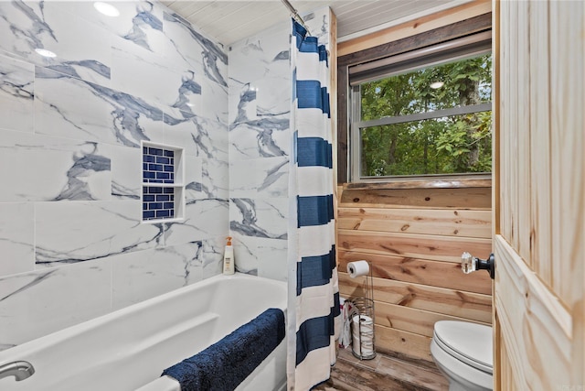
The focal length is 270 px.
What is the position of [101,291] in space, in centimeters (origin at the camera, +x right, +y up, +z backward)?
(-103, -51, -144)

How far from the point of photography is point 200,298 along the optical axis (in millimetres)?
1894

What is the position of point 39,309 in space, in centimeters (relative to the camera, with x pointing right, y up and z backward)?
(-116, -52, -124)

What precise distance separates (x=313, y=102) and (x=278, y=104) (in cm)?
60

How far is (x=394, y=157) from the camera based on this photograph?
1.98 metres

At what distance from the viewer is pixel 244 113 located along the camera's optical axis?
222cm

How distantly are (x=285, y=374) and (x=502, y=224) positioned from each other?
4.63ft

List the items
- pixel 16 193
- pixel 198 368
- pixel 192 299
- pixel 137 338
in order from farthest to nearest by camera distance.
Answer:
pixel 192 299, pixel 137 338, pixel 16 193, pixel 198 368

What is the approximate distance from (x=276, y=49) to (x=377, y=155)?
1.14 m

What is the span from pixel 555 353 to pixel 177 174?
6.60 feet

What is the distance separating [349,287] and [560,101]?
1950 millimetres

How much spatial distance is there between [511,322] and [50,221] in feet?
5.63

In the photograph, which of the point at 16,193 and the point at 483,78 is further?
the point at 483,78

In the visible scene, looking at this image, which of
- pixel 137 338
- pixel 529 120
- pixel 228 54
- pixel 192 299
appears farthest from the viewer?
pixel 228 54

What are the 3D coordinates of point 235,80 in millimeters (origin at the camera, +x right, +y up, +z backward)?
(-482, 972, -2275)

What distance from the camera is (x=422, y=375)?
63.9 inches

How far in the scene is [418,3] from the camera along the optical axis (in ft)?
5.70

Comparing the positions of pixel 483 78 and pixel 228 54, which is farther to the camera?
pixel 228 54

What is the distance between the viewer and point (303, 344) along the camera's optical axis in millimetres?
1461

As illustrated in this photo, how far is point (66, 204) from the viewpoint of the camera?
1328 millimetres

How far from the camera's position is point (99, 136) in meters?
1.46

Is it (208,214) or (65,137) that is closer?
(65,137)

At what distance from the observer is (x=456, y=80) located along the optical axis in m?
1.81
